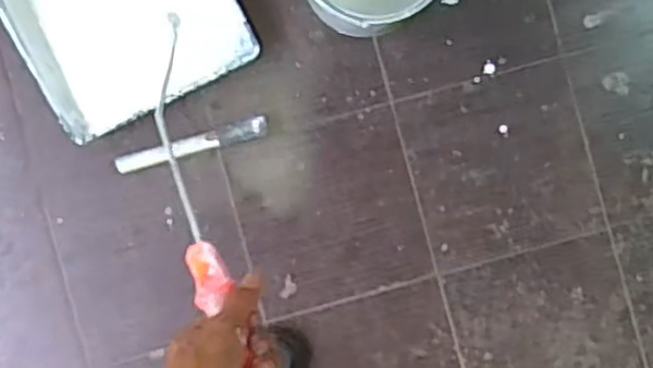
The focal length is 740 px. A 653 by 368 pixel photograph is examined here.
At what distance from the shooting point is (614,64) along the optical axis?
3.364 feet

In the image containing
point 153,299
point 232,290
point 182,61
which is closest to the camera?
point 232,290

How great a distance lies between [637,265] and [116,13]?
2.637 feet

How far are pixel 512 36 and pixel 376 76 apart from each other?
20.0cm

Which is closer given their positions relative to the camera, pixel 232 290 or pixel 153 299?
pixel 232 290

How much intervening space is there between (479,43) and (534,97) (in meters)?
0.11

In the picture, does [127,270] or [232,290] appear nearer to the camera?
[232,290]

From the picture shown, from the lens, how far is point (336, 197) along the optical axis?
3.419ft

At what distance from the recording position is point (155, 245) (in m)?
1.06

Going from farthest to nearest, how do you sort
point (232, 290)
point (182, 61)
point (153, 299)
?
point (153, 299)
point (182, 61)
point (232, 290)

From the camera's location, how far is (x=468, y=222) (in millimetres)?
1048

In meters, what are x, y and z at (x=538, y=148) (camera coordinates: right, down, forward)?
(0.298, -0.050, 1.034)

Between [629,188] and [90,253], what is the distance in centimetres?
76.4

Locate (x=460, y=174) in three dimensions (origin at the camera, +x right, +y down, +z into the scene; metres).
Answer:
(0.190, -0.014, 1.041)

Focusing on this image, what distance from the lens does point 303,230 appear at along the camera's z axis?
3.430ft

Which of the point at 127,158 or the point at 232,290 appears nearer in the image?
the point at 232,290

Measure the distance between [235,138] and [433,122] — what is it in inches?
10.87

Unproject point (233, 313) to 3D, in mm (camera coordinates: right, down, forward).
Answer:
(-72, 100, 589)

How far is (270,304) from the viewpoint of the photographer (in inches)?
41.16

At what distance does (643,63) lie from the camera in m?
1.03

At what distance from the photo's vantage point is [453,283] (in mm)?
1054

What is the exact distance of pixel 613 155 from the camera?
3.401ft

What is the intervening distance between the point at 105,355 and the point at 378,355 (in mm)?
386
